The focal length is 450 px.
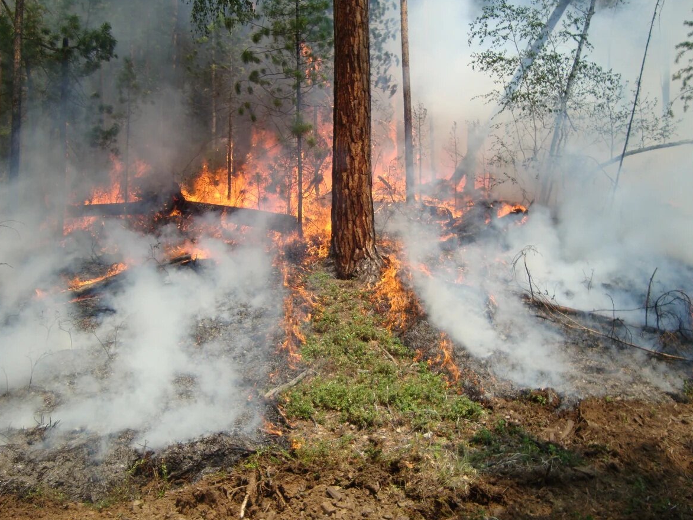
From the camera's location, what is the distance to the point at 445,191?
17.3 metres

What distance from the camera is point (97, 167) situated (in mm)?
21142

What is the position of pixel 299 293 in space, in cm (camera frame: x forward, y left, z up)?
(778, 81, -58)

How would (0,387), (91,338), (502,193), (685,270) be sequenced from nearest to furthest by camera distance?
(0,387)
(91,338)
(685,270)
(502,193)

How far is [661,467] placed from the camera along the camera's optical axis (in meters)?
4.17

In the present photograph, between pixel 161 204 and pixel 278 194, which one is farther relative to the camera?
pixel 278 194

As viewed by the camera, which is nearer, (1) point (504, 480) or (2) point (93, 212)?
(1) point (504, 480)

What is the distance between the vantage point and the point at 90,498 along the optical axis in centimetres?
387

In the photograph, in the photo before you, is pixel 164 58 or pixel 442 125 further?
pixel 164 58

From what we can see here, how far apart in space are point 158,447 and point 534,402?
423cm

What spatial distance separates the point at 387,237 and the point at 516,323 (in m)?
4.82

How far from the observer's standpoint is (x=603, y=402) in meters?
5.33

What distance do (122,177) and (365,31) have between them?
1774 cm

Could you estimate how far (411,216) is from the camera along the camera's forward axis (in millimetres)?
12636

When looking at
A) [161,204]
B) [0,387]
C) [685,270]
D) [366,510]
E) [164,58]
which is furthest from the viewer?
[164,58]

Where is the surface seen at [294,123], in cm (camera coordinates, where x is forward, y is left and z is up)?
(1196, 138, 364)

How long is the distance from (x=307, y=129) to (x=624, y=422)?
30.6 ft

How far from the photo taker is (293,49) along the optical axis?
1202cm

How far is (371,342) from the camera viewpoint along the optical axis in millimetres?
6719

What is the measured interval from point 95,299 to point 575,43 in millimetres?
16091

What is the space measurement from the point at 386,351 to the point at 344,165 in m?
3.58

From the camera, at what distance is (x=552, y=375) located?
5.77m

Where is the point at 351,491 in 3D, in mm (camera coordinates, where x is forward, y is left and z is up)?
(3913, -44, -2020)
